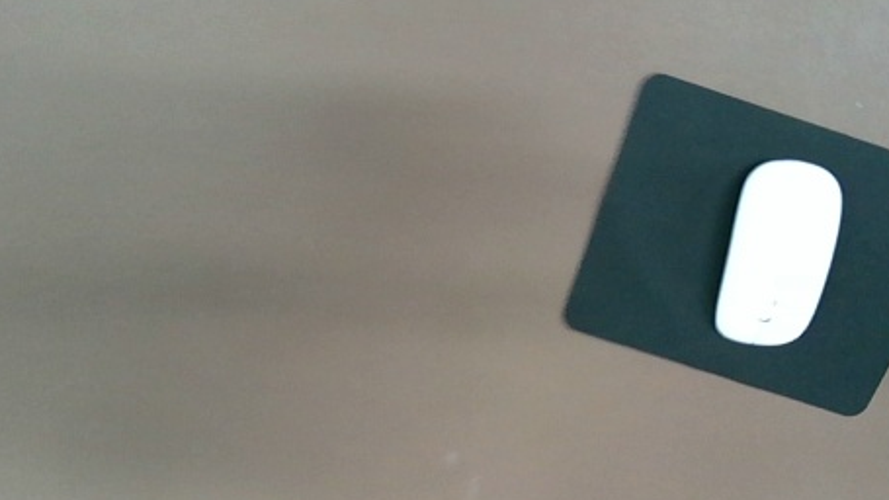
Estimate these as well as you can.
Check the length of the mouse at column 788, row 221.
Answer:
At its longest, the mouse at column 788, row 221 measures roughly 10.8 cm.
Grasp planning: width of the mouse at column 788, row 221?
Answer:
The mouse at column 788, row 221 is roughly 6.0 cm across.
